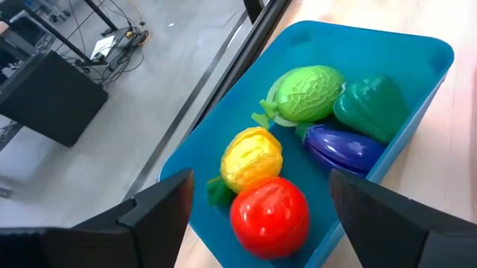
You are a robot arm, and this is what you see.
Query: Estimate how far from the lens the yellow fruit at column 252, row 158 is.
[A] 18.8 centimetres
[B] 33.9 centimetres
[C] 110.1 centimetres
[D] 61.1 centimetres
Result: A
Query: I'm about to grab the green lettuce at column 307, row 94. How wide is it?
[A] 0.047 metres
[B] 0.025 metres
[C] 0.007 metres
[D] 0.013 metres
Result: A
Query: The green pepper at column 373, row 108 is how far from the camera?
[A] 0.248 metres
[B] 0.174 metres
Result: B
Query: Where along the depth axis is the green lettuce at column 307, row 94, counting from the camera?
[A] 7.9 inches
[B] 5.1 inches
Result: A
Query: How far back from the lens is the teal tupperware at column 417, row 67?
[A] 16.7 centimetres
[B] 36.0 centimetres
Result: A
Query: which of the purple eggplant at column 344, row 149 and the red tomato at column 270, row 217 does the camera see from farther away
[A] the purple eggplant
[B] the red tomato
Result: A
